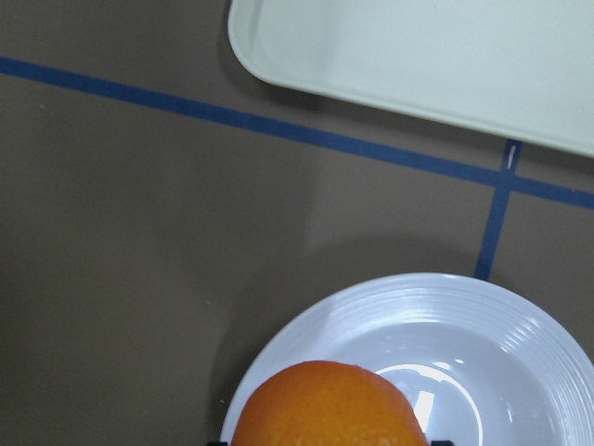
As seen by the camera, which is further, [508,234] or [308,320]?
[508,234]

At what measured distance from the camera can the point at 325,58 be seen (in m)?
0.258

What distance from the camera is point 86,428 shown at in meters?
0.262

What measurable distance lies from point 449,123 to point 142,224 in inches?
7.65

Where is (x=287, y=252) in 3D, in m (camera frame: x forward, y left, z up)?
(0.263, 0.006, -0.016)

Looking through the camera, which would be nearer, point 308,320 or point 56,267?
point 308,320

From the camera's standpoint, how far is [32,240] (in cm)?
25.9

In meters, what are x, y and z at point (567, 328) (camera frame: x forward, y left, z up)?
(0.268, -0.168, -0.064)

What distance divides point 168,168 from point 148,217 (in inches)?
1.26

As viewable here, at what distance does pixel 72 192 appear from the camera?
260 mm

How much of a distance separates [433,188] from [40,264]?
24.3 cm

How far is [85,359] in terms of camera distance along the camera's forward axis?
0.859ft

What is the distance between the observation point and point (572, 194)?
0.873ft

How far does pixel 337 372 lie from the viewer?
156 mm

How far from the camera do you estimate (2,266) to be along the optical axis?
259 mm

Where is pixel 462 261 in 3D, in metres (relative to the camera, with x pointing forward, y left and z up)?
(0.265, -0.101, -0.022)

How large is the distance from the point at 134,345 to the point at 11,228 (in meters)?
0.102

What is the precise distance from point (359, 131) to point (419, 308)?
0.109m

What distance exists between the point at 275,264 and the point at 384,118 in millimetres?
111

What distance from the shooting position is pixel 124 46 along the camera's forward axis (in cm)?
25.9
